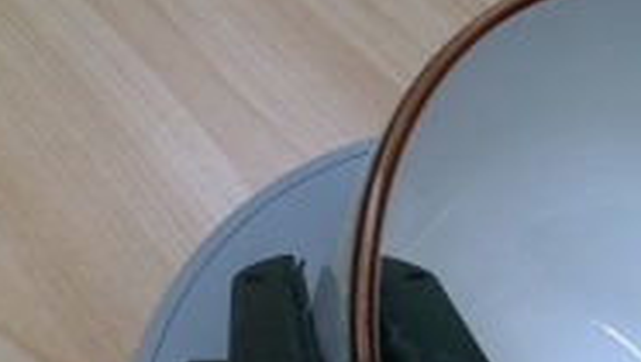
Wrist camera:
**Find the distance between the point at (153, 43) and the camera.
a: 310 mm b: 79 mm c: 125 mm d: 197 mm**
d

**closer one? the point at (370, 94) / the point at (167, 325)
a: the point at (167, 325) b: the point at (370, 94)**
a

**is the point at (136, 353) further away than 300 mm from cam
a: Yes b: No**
b

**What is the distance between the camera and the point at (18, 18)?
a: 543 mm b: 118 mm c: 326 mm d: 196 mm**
d

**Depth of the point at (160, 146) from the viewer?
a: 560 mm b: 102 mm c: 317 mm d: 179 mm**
d

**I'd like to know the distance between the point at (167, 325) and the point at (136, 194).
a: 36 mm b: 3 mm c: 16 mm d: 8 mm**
a

